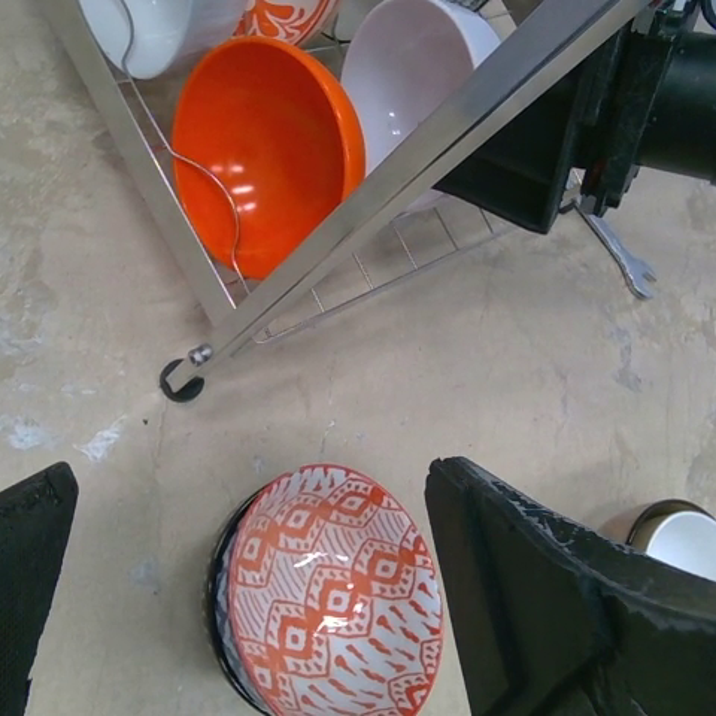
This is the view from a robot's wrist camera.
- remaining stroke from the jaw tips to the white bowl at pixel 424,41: 25.9 centimeters
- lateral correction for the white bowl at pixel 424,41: right 7.3 centimeters
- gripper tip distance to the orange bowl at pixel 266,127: 22.0 centimeters
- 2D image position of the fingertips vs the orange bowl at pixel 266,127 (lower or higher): lower
